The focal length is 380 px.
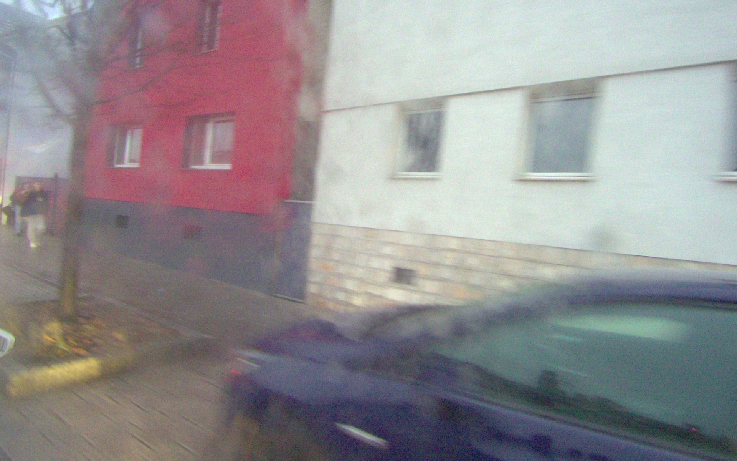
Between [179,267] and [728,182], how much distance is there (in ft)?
31.1

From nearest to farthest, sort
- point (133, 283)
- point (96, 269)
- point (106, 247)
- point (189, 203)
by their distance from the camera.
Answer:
point (133, 283) < point (96, 269) < point (189, 203) < point (106, 247)

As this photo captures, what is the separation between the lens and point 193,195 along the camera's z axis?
860cm

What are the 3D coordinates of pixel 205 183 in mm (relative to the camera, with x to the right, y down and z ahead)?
(-3645, -1217, 8393)

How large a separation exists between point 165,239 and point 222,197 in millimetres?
2216

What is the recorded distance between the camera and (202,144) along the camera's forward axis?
9341mm

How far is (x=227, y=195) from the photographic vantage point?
8011mm

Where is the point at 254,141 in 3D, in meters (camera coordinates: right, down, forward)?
(-2.34, -1.93, 7.66)

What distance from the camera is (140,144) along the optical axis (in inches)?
378

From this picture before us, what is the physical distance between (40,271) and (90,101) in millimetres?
4833

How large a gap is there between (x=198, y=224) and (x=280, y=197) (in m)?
2.44

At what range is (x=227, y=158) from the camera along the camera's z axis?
28.7 ft

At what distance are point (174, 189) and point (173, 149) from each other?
36.7 inches

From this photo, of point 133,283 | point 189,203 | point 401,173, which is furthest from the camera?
point 189,203

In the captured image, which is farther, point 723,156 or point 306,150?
point 306,150

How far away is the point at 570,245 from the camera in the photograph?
4464 millimetres

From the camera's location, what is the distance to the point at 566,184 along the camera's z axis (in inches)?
179

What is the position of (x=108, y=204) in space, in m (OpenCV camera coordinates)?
(-7.33, -0.98, 10.59)

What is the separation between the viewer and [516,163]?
16.0 ft

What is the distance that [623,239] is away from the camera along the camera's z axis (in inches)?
166

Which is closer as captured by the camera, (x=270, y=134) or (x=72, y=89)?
(x=72, y=89)

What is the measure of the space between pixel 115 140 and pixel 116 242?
114 inches

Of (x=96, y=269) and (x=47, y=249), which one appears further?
(x=47, y=249)
